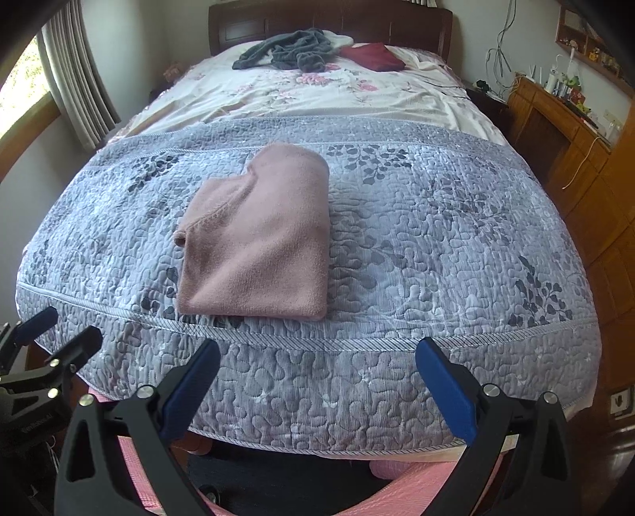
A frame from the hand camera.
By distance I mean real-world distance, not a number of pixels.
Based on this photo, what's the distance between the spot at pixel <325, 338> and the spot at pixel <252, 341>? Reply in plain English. It's about 99 mm.
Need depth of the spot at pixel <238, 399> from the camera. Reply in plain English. About 279 mm from the camera.
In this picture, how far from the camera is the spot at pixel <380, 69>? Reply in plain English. About 927 mm from the camera.
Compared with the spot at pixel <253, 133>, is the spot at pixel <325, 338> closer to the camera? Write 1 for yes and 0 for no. 1
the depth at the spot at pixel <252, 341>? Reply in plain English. Estimated at 314 mm.
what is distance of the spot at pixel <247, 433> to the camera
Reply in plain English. It's roughly 266 mm from the lens.
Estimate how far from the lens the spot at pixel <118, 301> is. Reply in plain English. It's roughly 332 mm from the lens.
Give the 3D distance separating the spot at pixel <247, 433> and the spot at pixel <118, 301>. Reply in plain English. Close to 321 mm.
